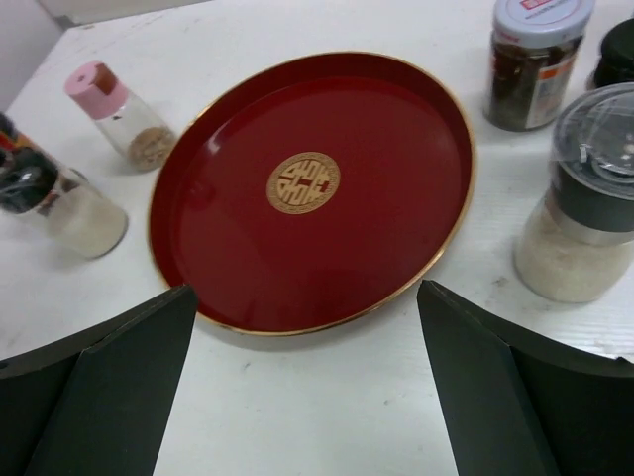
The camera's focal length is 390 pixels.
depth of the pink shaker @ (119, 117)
0.388 m
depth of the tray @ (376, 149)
0.360 m
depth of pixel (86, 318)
0.367 m
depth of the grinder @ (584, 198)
0.166 m
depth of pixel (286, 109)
0.420 m
